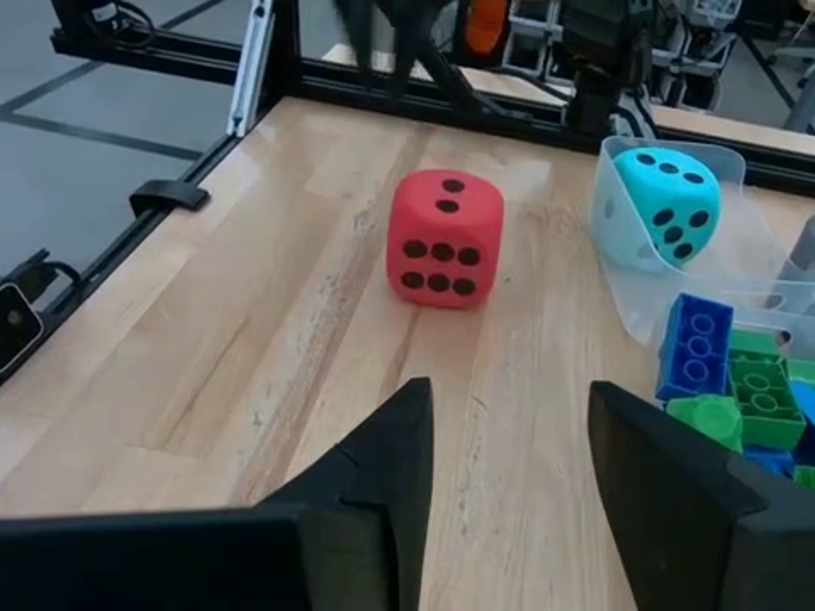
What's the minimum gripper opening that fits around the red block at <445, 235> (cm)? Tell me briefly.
About 7.7 centimeters, judging by the image.
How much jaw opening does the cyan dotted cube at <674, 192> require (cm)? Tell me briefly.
Probably around 7.1 centimeters.
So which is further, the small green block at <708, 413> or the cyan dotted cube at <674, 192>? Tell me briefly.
The cyan dotted cube is more distant.
